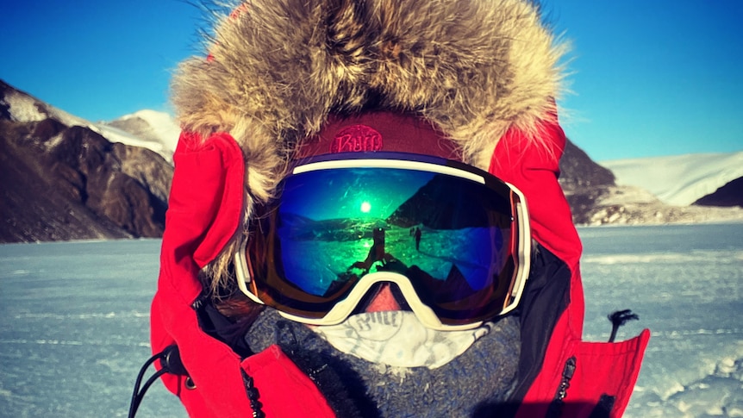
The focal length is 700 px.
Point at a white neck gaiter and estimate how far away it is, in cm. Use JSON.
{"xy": [399, 340], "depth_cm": 44.0}
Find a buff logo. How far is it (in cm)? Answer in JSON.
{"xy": [356, 140], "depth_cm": 43.7}
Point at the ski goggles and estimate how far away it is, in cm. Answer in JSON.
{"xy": [388, 240], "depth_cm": 43.5}
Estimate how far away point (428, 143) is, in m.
0.45
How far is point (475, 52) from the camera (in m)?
0.42
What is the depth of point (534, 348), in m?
0.46
